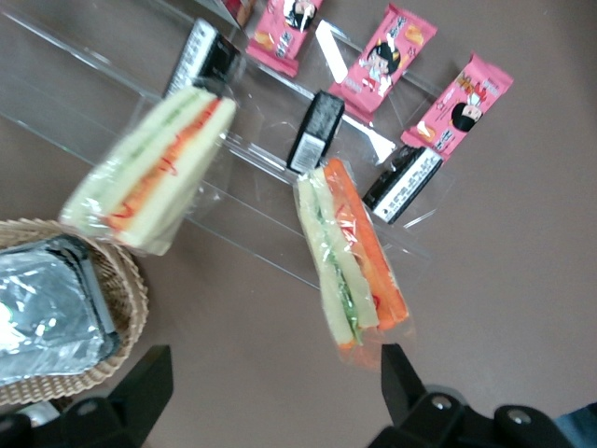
How far away does the surface at <9, 318> sit from the point where this was shot?
=> 44.1 cm.
Which is nearer in depth, the surface at <68, 412> or the surface at <294, 404>?
=> The surface at <68, 412>.
Find the distance between the sandwich near <351, 258> and the camera.
=> 25.0 cm.
Is it the surface at <393, 253> or the surface at <90, 177> that's closer to the camera?
=> The surface at <90, 177>.
Quick sanity check: the surface at <330, 106> more than 16 cm out from the camera? Yes or no?
=> Yes.
What distance separates the surface at <496, 340> from the camera?
=> 49.5 cm.
I want to know how far the surface at <496, 340> is from the sandwich near <351, 258>.
=> 36.7 cm.
